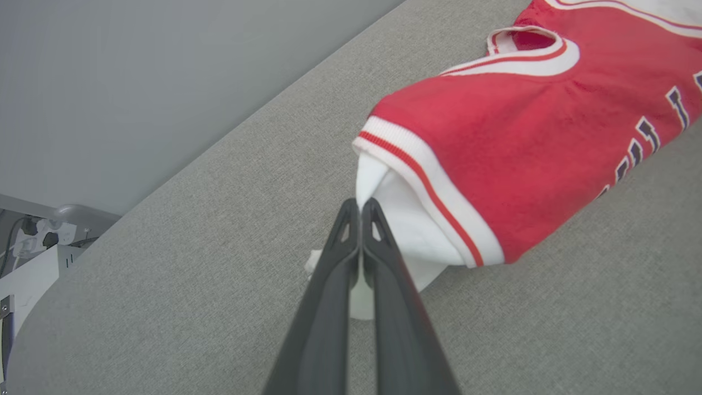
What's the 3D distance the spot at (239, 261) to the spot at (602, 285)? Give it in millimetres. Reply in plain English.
Measured point to point, the spot at (239, 261) and the spot at (602, 285) are 270 mm apart.

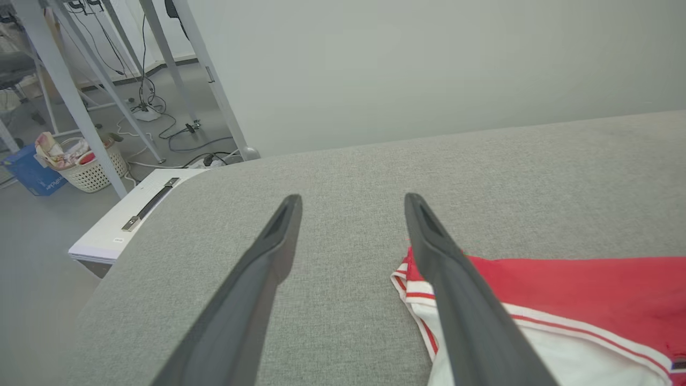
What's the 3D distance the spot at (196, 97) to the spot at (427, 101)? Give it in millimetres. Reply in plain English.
Measured point to point, the spot at (196, 97) and the spot at (427, 101) are 1814 mm apart.

